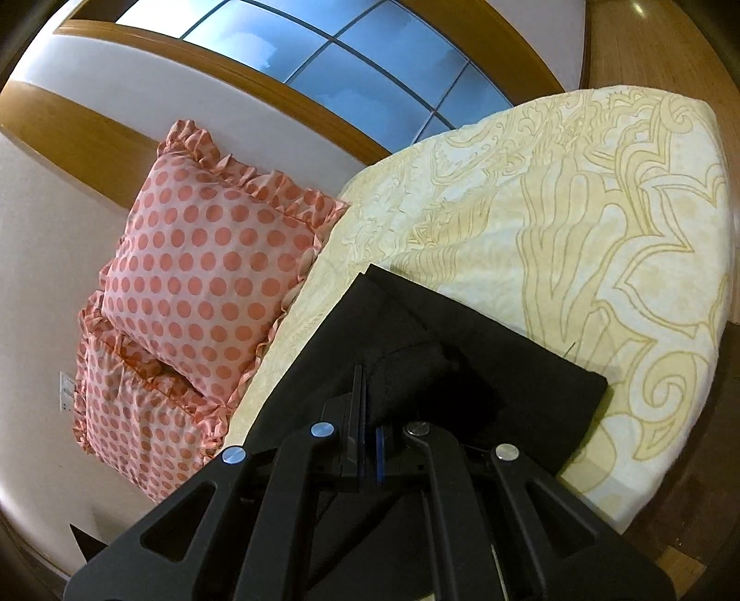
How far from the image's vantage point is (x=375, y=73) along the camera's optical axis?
83.9 cm

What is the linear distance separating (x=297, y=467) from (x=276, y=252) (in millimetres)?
384

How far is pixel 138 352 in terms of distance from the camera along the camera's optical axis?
18.72 inches

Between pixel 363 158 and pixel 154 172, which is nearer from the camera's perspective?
pixel 154 172

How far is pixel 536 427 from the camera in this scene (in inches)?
2.85

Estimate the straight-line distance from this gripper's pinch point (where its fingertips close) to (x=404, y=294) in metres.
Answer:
0.055

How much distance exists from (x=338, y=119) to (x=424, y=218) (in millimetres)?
522

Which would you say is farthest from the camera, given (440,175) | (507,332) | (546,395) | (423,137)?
(423,137)

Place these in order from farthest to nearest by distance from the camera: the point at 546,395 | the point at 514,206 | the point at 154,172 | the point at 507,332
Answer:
the point at 154,172 > the point at 514,206 > the point at 507,332 > the point at 546,395

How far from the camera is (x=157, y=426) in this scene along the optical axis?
443 millimetres

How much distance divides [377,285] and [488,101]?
135.7 centimetres

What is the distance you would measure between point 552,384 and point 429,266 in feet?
0.335

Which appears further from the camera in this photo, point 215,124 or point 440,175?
point 215,124

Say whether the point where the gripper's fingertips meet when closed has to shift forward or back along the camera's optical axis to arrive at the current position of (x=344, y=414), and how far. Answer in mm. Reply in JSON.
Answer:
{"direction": "back", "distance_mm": 39}

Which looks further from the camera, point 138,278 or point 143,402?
point 143,402

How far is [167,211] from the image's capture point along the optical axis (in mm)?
365

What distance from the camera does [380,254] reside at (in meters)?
0.229

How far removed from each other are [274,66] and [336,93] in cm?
25.6

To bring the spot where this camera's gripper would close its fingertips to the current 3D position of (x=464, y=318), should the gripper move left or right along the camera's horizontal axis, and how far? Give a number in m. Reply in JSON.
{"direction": "right", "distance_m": 0.041}

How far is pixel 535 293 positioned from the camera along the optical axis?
96mm

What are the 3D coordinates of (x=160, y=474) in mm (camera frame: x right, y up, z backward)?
(-497, -418, -443)

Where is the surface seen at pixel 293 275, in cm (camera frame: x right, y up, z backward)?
(-11.3, 3.6, -41.7)

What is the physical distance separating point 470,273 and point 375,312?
0.064m

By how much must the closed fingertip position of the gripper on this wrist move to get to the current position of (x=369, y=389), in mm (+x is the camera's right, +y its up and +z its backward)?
(-1, 3, 28)

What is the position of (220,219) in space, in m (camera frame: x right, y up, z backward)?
(-0.228, 0.123, -0.383)

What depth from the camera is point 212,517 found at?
0.138 feet

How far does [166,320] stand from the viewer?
386mm
